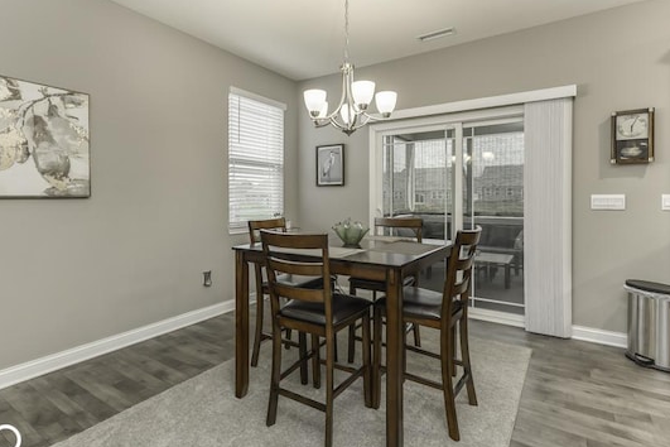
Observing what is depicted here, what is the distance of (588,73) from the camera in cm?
333

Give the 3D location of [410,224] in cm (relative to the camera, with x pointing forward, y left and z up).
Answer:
(322, -63, -1)

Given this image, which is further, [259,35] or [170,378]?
[259,35]

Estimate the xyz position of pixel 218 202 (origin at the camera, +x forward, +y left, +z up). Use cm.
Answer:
(403, 124, 22)

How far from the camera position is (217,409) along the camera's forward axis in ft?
7.19

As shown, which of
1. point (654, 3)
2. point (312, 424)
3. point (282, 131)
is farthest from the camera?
point (282, 131)

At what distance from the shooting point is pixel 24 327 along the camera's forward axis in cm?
254

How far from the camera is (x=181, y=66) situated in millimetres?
3566

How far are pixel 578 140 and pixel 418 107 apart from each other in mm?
1512

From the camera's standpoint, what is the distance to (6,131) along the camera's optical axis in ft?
7.87

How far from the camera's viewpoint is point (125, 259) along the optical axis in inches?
124

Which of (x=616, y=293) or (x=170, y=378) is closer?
(x=170, y=378)

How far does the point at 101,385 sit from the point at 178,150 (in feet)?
6.86

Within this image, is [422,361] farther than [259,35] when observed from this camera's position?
No

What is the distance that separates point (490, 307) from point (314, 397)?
2333 mm

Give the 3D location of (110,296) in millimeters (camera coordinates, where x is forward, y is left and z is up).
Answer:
(3044, 1833, -591)

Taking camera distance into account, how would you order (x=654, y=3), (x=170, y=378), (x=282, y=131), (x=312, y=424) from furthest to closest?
(x=282, y=131), (x=654, y=3), (x=170, y=378), (x=312, y=424)

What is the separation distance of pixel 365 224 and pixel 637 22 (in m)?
2.98

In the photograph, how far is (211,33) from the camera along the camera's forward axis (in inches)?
142

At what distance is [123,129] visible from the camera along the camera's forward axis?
3111mm

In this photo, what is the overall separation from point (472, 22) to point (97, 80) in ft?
10.5

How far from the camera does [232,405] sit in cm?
224

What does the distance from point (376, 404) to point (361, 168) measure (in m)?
2.94
